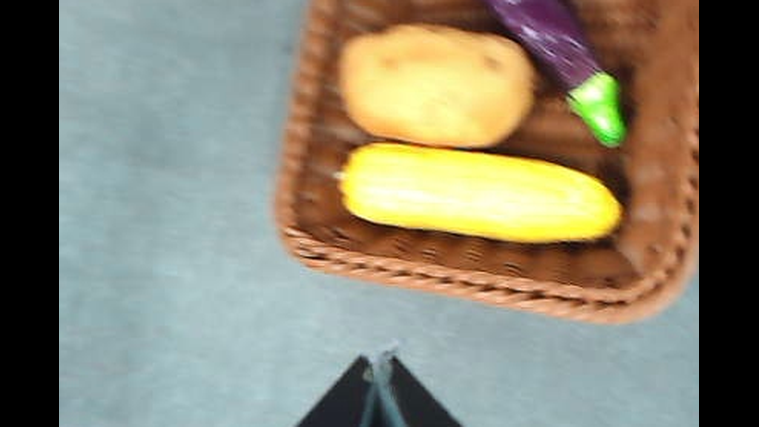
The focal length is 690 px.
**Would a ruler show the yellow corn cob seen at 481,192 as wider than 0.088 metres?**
no

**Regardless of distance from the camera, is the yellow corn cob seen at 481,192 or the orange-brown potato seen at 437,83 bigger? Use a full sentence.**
Physically, out of the orange-brown potato seen at 437,83 and the yellow corn cob seen at 481,192, the larger is the yellow corn cob.

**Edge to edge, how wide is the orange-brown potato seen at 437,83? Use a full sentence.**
The real-world width of the orange-brown potato seen at 437,83 is close to 0.056 metres.

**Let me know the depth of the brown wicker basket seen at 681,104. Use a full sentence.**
The picture puts the brown wicker basket seen at 681,104 at a depth of 0.294 metres.

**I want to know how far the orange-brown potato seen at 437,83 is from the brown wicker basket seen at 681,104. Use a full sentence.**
The orange-brown potato seen at 437,83 and the brown wicker basket seen at 681,104 sit about 0.105 metres from each other.

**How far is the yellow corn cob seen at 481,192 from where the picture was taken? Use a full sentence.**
The yellow corn cob seen at 481,192 is at a depth of 0.324 metres.

